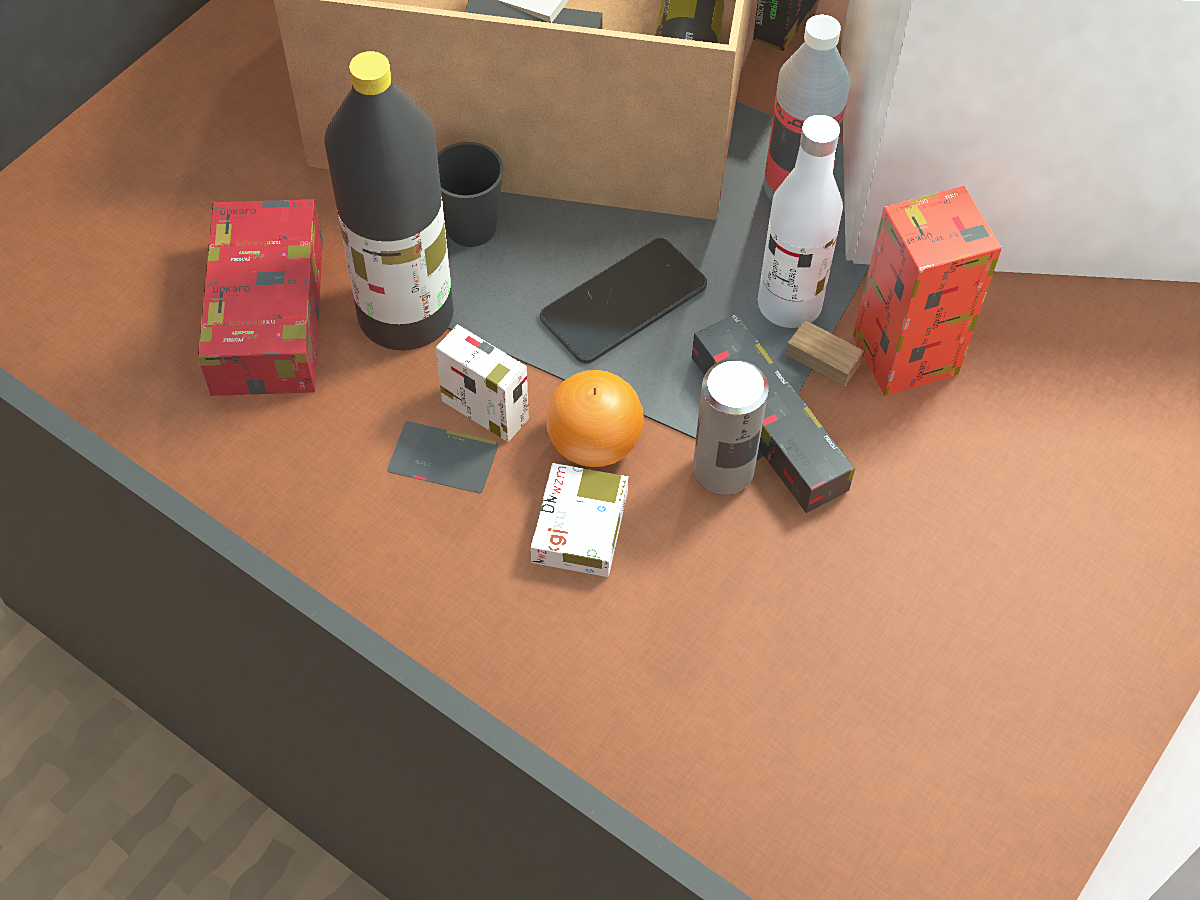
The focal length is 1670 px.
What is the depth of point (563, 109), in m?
1.495
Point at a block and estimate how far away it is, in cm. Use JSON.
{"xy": [824, 352], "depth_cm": 148.3}
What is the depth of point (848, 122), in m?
1.607
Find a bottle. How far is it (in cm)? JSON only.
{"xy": [390, 209], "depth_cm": 134.0}
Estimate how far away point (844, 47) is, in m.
1.679
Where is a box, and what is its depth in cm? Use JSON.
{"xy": [784, 419], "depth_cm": 142.4}
